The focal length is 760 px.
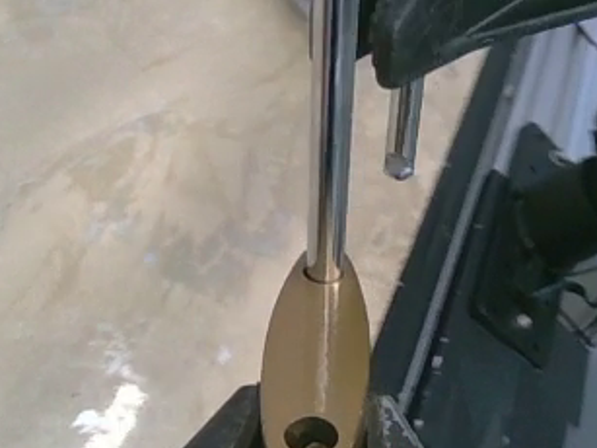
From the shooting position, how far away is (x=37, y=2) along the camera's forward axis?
362 millimetres

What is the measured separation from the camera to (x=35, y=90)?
0.342 m

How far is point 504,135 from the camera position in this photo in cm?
56.5

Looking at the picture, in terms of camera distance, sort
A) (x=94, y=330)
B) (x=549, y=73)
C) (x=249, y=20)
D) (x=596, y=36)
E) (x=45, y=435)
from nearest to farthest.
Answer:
(x=45, y=435) → (x=94, y=330) → (x=249, y=20) → (x=549, y=73) → (x=596, y=36)

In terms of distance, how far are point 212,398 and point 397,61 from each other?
0.763 ft

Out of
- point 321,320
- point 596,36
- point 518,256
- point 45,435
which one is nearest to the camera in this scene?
point 321,320

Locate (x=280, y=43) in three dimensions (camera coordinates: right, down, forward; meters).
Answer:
(-0.009, -0.104, 0.455)

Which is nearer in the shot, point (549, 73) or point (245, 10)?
point (245, 10)

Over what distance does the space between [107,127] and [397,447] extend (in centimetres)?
27.8

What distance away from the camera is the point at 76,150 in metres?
0.342

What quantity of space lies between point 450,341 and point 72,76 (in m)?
0.245

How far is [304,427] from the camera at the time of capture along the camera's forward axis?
4.52 inches

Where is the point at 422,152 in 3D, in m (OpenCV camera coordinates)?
(0.082, -0.046, 0.500)

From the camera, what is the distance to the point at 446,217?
0.486 m

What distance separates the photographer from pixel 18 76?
0.339m

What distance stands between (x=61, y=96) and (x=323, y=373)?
0.264 m

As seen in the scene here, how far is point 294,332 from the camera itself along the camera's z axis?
12.8 cm

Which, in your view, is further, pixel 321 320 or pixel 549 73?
pixel 549 73

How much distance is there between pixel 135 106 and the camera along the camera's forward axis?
1.219 ft

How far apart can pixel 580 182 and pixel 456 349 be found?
0.138 m

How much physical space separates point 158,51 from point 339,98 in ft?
0.955

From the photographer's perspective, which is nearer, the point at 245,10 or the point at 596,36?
the point at 245,10

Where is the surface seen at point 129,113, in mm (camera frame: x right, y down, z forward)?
(-78, -51, 367)
